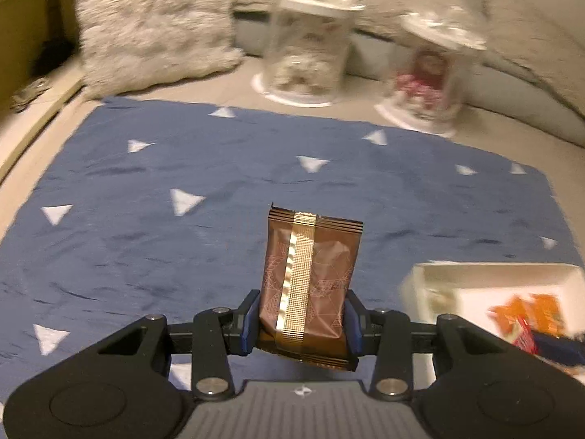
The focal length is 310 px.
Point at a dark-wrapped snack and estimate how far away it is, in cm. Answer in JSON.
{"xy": [310, 249], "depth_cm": 12.5}
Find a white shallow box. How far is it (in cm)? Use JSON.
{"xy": [476, 286], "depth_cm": 34.7}
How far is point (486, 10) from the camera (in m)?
0.716
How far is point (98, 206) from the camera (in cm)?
33.0
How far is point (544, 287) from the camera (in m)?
0.364
